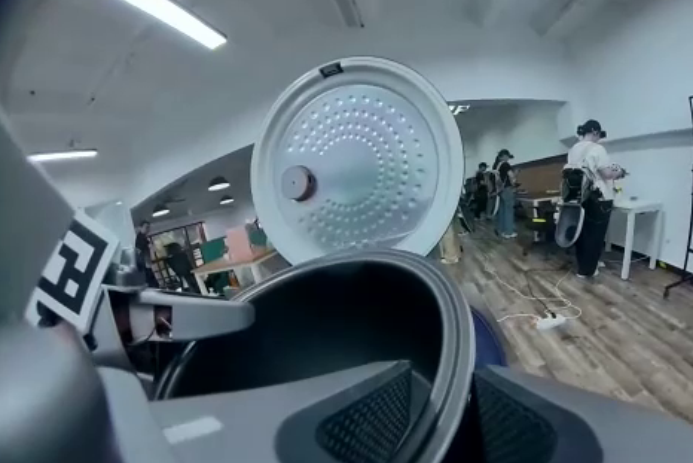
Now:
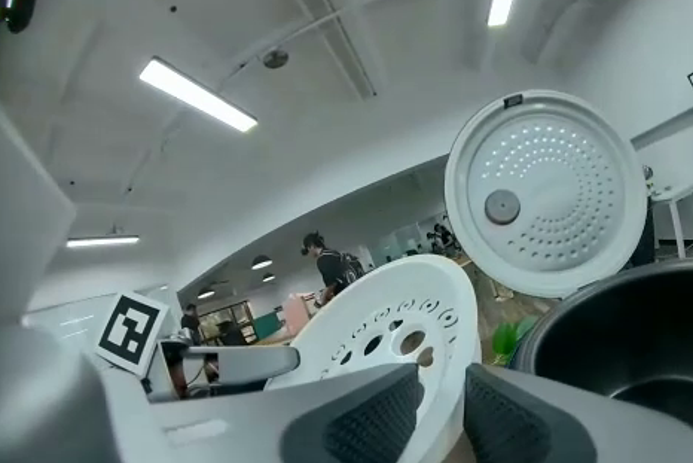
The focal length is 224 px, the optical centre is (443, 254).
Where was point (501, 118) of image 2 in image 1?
[320, 86]
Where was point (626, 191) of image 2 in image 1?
[438, 186]
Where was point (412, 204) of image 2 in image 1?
hidden
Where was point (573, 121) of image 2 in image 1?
[396, 94]
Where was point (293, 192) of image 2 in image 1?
[257, 116]
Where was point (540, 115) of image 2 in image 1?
[361, 86]
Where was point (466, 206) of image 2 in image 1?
[268, 179]
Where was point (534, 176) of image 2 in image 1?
[334, 155]
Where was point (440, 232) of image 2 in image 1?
hidden
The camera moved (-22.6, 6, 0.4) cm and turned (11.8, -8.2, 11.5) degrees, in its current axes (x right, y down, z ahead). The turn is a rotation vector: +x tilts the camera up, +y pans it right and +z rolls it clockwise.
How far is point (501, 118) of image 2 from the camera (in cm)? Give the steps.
Same point in image 1: (320, 86)
Lens distortion: too large to triangulate
Depth ~ 26.7 cm
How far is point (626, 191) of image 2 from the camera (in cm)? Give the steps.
Same point in image 1: (438, 186)
Lens distortion: too large to triangulate
Depth ~ 24.8 cm
